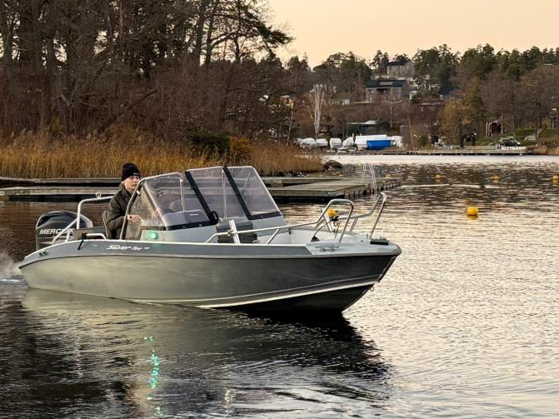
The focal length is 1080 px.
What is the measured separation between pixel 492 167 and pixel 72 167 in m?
40.1

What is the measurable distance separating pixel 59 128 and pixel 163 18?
21.7 feet

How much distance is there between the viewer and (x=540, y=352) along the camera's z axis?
408 inches

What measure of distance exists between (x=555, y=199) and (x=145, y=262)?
25.1m

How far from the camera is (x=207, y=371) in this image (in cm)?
962

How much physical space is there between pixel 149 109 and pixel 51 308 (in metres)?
32.3

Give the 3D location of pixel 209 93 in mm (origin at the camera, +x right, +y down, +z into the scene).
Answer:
(-3065, -5067, 47129)

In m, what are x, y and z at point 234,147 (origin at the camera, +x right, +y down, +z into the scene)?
(-1.90, -2.63, 45.44)

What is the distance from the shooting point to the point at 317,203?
32510 mm

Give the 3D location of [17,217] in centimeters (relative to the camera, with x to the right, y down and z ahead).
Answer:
(-637, 20, 2594)

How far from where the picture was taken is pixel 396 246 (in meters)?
11.9

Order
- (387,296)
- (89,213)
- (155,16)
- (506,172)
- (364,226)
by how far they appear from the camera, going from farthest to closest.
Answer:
(506,172) → (155,16) → (89,213) → (364,226) → (387,296)

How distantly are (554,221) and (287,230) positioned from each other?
14.4 metres

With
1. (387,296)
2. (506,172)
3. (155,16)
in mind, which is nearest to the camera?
(387,296)

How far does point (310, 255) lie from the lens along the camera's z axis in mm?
11496

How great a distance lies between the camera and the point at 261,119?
52.4 meters

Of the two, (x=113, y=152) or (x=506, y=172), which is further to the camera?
(x=506, y=172)

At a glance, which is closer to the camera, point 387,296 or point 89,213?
point 387,296

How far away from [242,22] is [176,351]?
157 ft

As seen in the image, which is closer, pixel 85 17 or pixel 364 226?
pixel 364 226

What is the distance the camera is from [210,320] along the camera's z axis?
477 inches

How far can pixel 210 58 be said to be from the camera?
5675 centimetres

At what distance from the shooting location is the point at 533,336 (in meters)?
11.2
